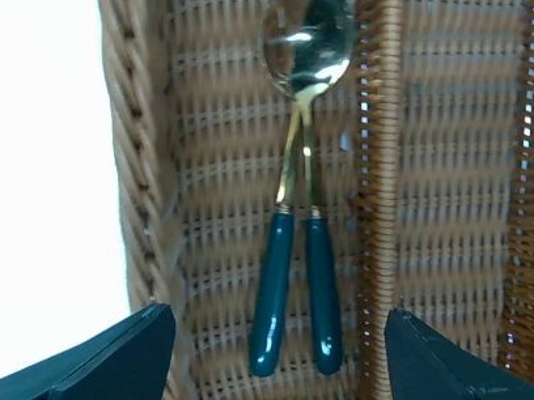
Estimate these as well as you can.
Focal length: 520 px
Prompt: To keep away from the spoon at (x=309, y=24), should the gripper head left or head right? Format: JSON
Response: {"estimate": "left"}

Prompt: Is the spoon at (x=309, y=24) found to the left or right of the brown wicker tray at (x=533, y=220) in this wrist-cam image? Format: JSON
Response: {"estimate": "left"}

Prompt: In a straight line, is the dark green handle at (x=271, y=305) within 0.06m of where the gripper's fingertips are? Format: JSON
Response: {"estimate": false}

Prompt: Is a 0.07m forward movement of the gripper going to overshoot the brown wicker tray at (x=533, y=220) with the fingertips? Format: JSON
Response: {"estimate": false}

